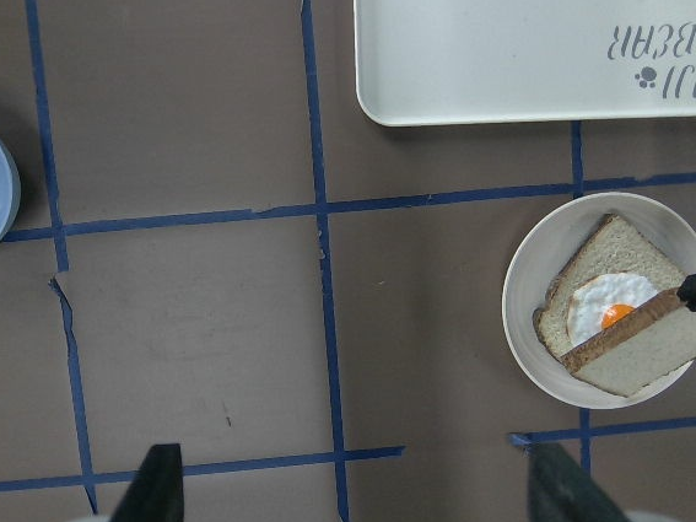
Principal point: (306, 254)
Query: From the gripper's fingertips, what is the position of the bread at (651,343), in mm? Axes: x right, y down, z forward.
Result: (281, 18, 323)
